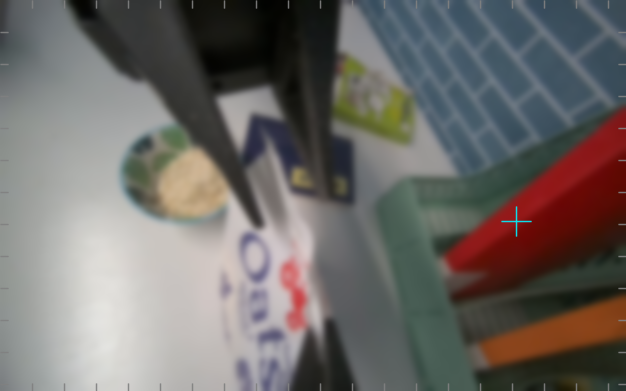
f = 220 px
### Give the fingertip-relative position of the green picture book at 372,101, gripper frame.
right by 0.111 meters / up by 0.060 meters / forward by 0.426 meters

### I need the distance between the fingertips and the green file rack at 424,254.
about 0.225 meters

